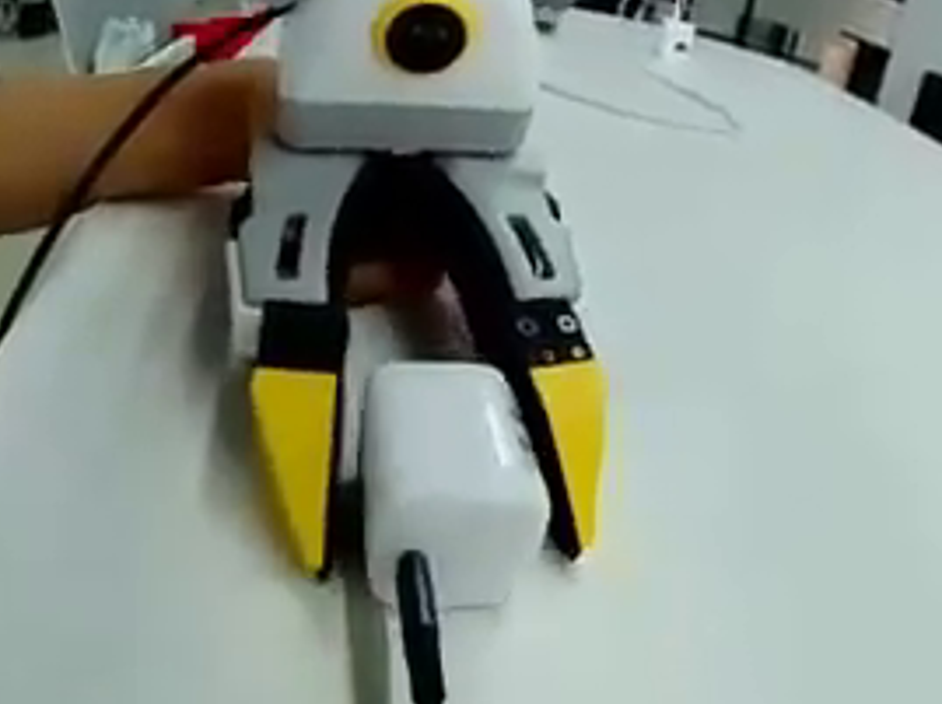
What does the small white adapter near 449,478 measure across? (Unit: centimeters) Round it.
4
